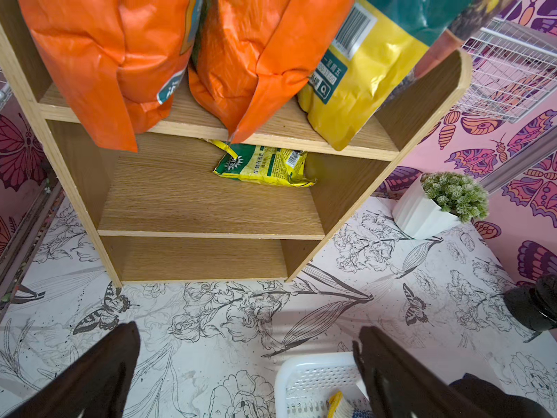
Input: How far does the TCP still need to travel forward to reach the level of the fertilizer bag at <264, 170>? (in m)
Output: 0.266 meters
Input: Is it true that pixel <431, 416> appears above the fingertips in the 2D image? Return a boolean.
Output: false
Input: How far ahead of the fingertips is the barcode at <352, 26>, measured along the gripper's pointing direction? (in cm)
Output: 13.5 centimeters
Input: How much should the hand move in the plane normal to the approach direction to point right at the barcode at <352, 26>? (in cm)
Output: right 7.1 centimeters and up 11.8 centimeters
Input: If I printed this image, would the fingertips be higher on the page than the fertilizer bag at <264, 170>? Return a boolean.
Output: false
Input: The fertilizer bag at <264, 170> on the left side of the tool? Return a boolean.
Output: false
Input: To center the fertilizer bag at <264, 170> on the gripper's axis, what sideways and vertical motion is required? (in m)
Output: right 0.022 meters and down 0.025 meters
